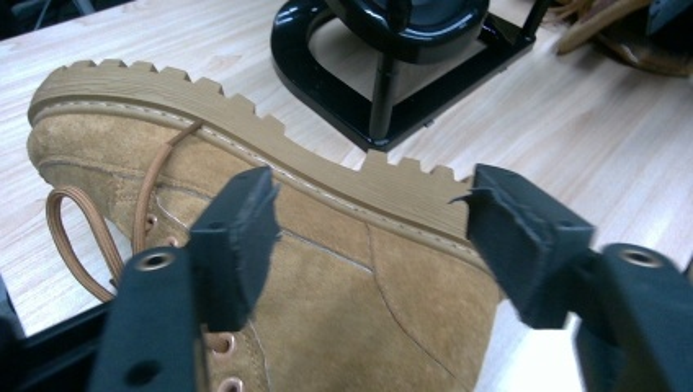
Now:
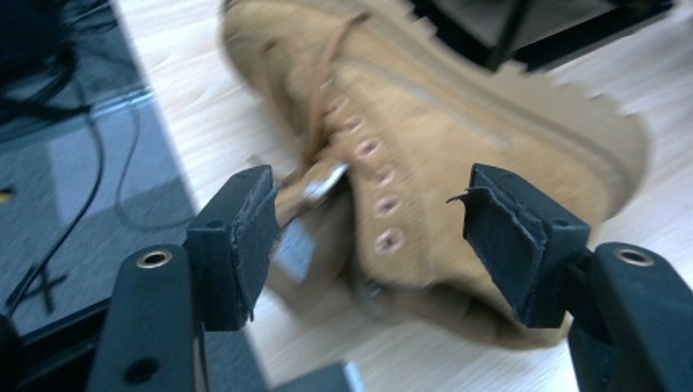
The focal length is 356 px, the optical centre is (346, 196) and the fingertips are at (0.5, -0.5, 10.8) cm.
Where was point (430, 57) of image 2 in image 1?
[279, 165]
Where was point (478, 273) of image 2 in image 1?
out of view
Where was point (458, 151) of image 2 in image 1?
[318, 289]
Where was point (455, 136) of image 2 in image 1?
[313, 268]
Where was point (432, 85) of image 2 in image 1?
[282, 202]
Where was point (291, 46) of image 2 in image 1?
[105, 179]
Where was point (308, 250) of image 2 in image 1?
out of view
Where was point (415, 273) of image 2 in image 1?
out of view
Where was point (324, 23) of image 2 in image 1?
[146, 141]
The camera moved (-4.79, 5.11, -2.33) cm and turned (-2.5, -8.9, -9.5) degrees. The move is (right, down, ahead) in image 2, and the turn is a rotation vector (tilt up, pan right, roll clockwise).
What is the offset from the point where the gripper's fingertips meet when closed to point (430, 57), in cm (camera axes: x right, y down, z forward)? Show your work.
Same point in image 1: (279, 165)
Lens distortion: small
With the camera's turn undone = (279, 165) rotated by (2.5, 8.9, 9.5) degrees = (342, 144)
Disparity in x = 342 - 430 = -88 px
Pixels from centre = 342 - 346 = -4 px
Depth = (focal length × move right - pixels from centre × move ahead) / disparity = (356 × (-4.79) - (-4) × (-2.33)) / (-88) = (-1705.24 - 9.32) / (-88) = -1714.56 / (-88) = 19.5 cm
Right of the camera = (x - centre x) × depth / focal length = (430 - 346) × 19.5 / 356 = 4.6 cm
Down from the camera = (y - centre y) × depth / focal length = (57 - 196) × 19.5 / 356 = -7.6 cm
Offset = (right, down, depth) - fingertips = (4.6, -7.6, 19.5) - (0.5, -0.5, 10.8) = (4.1, -7.1, 8.7) cm
Between the fingers? no
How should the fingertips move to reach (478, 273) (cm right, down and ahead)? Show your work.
Same point in image 1: out of view, so can't triangulate
Depth by eye ≈ 15.1 cm
Right of the camera = (x - centre x) × depth / focal length = (478 - 346) × 15.1 / 356 = 5.6 cm
Down from the camera = (y - centre y) × depth / focal length = (273 - 196) × 15.1 / 356 = 3.3 cm
Offset = (right, down, depth) - fingertips = (5.6, 3.3, 15.1) - (0.5, -0.5, 10.8) = (5.1, 3.8, 4.3) cm
Between the fingers? no
